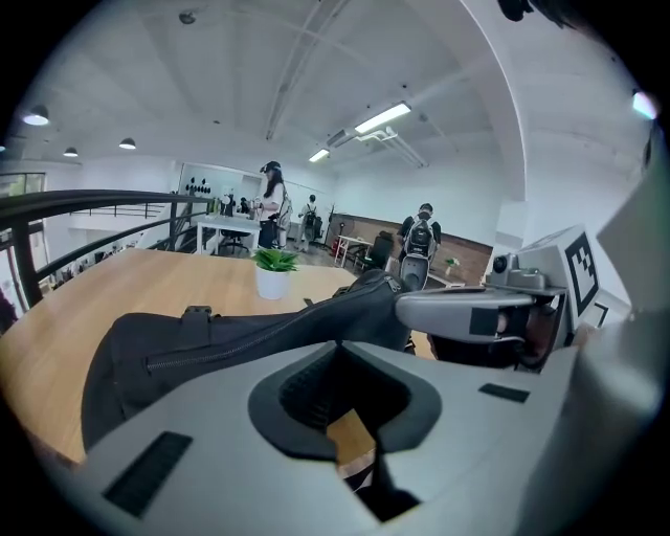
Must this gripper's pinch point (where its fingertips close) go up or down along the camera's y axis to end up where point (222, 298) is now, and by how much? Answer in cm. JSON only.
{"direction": "down", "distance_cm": 3.8}

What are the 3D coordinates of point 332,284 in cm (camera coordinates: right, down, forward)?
(-1.5, 8.2, 69.6)

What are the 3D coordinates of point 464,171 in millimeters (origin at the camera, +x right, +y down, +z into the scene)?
(2252, -1661, 2067)

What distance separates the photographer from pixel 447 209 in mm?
2381

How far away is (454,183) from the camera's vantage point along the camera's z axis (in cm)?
223.7

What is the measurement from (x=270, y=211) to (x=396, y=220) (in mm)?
2638

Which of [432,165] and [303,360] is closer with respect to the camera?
[303,360]

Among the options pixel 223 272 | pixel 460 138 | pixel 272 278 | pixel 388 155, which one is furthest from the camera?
pixel 388 155

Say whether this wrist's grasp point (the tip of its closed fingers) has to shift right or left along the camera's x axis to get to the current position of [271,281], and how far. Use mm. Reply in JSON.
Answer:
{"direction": "left", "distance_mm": 186}

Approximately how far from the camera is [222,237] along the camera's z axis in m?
3.208

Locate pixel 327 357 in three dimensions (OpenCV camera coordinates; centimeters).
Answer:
(-0.5, 5.9, 9.3)

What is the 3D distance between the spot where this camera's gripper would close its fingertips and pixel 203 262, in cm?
71.2

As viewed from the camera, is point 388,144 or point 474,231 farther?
point 388,144

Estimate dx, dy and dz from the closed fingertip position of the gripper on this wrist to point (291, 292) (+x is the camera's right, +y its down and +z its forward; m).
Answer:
(-0.159, 0.039, 0.415)

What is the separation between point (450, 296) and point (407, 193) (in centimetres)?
367.4

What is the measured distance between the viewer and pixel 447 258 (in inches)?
94.92

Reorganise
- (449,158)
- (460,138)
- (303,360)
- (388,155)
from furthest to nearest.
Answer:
1. (388,155)
2. (449,158)
3. (460,138)
4. (303,360)

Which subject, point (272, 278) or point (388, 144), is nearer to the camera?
point (272, 278)

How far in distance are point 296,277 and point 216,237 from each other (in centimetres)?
279.0

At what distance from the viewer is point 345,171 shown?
4.969 m

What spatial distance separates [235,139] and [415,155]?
542.9 centimetres

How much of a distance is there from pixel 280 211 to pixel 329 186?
4239 millimetres

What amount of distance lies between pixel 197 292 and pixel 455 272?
308.4 centimetres

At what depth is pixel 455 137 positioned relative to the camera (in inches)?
73.34

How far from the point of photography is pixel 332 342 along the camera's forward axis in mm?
103

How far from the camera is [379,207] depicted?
374.2 cm

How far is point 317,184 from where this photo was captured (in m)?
5.381
